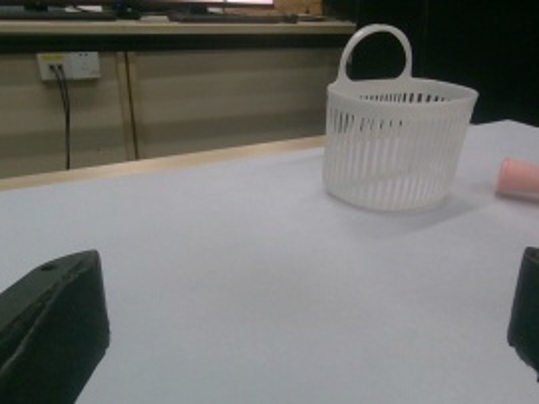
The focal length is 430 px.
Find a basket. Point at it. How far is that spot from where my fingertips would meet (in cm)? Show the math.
Where the fingertips would meet: at (302, 267), depth ≈ 11.4 cm
Basket: at (396, 120), depth ≈ 32.7 cm
Forward = object depth - fingertip depth = 32.7 - 11.4 = 21.3 cm
Right of the fingertips ≈ 9.0 cm
Down from the fingertips ≈ -9.7 cm
Total distance = √(forward² + right² + down²) = √(21.3² + 9.0² + (-9.7)²) = 25.1 cm
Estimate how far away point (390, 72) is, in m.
1.477
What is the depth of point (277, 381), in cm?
20.9
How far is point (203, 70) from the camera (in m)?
1.488
